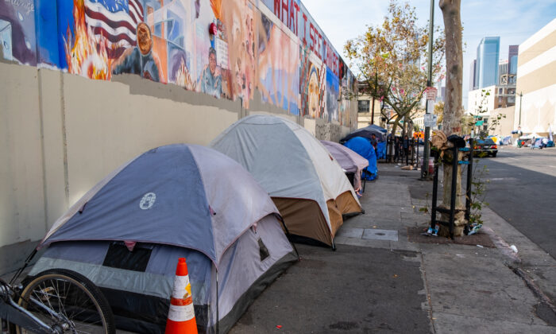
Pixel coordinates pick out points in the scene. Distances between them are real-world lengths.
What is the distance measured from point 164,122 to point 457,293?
5.44 meters

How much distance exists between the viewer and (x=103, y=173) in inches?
222

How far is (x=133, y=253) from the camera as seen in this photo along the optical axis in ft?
12.5

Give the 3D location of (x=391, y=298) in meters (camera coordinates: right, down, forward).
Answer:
(1.31, 1.52, 4.46)

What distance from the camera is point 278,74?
1372 cm

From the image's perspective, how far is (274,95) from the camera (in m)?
13.3

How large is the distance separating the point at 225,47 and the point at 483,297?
7603 millimetres

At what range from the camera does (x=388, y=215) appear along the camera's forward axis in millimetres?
9070

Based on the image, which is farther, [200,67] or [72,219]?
[200,67]

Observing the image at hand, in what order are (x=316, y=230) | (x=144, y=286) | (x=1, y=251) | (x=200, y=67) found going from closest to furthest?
(x=144, y=286)
(x=1, y=251)
(x=316, y=230)
(x=200, y=67)

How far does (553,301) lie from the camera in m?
4.42

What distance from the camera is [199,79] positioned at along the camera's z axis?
8.21m

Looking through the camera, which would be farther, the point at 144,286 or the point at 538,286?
the point at 538,286

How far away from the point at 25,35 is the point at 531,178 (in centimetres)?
1723

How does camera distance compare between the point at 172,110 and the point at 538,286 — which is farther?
the point at 172,110

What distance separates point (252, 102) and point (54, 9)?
6.92m

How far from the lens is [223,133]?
732 centimetres

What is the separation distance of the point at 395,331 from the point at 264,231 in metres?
1.95

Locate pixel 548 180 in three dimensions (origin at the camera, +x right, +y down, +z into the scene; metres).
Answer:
(10.37, 0.50, 14.78)

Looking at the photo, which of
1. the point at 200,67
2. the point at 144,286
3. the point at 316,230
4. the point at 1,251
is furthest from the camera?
the point at 200,67

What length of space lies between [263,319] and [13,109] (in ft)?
11.7

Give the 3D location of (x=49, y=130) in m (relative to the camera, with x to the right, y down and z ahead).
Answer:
(-2.80, -0.45, 4.72)

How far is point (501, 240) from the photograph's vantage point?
22.5 feet
